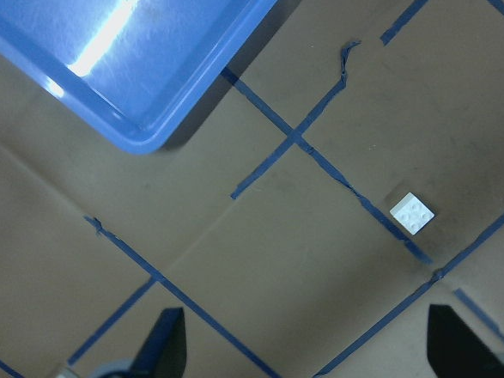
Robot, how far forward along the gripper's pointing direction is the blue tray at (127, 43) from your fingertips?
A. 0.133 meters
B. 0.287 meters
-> B
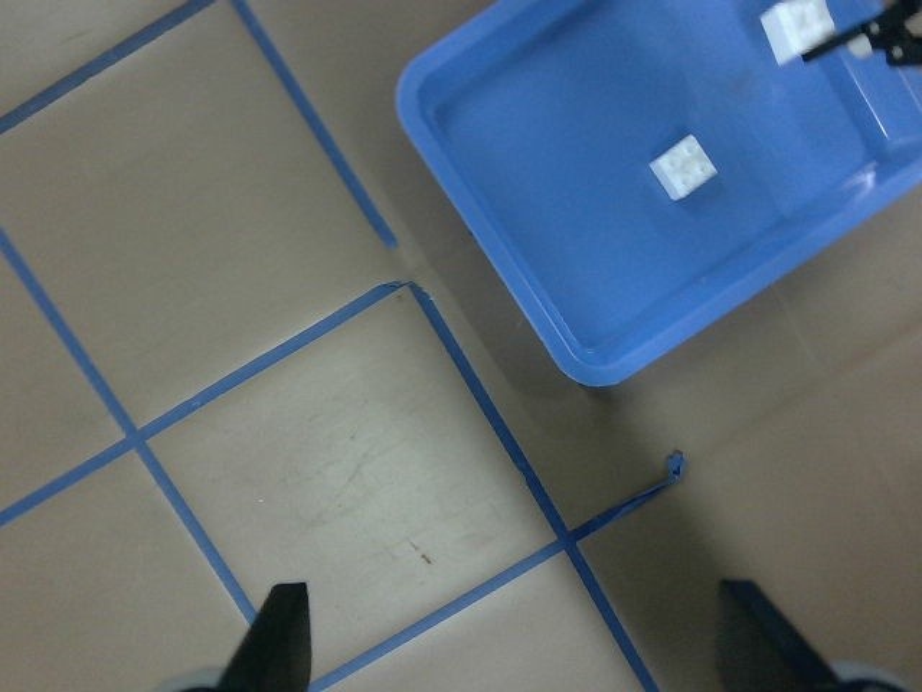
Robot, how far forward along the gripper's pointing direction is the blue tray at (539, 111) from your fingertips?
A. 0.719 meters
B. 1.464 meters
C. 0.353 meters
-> C
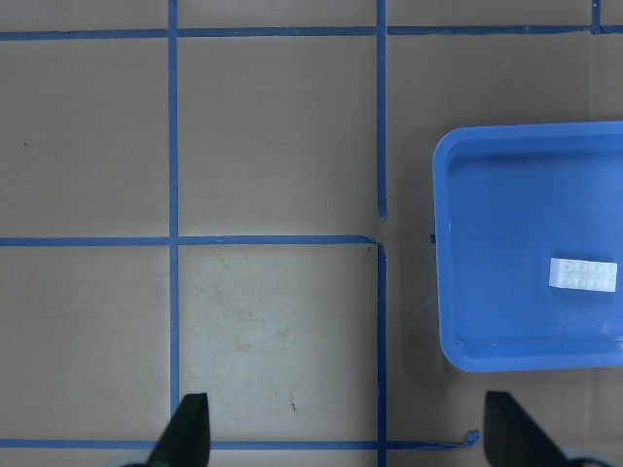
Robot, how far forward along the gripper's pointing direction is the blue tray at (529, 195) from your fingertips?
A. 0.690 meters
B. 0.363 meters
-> B
